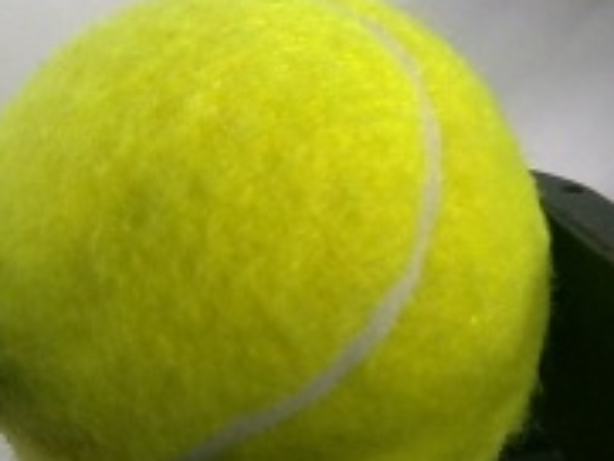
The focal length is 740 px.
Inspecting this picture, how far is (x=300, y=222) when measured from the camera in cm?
5.9

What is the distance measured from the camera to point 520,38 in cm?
22.7

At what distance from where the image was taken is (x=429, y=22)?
0.21m

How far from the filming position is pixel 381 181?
6.0 cm

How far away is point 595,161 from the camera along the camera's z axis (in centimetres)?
24.8

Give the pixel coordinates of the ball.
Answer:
(256, 269)
